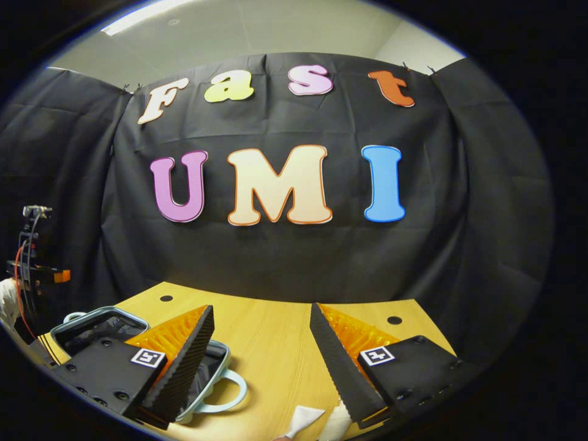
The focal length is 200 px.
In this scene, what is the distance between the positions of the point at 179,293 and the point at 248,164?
2.186 ft

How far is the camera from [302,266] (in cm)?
73.1

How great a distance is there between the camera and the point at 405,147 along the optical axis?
2.195ft

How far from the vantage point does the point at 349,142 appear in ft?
2.277

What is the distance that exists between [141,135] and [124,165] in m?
0.195

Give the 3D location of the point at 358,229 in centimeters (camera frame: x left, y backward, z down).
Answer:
(-24.2, -70.9, 3.9)

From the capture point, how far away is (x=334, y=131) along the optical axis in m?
0.694

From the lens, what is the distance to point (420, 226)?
68.3cm

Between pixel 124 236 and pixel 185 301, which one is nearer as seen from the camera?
pixel 185 301

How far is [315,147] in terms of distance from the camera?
698 mm

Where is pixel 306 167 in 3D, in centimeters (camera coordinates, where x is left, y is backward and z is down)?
(-5.1, -70.3, -22.2)

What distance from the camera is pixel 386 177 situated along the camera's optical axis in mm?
684

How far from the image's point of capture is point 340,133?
694 millimetres

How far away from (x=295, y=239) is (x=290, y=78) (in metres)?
0.827

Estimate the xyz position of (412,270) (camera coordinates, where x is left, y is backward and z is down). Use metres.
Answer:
(-0.517, -0.704, 0.231)

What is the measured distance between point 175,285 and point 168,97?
3.637 ft

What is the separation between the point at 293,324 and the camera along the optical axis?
55.7 cm

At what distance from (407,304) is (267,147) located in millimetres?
901

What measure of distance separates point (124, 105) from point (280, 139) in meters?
1.020
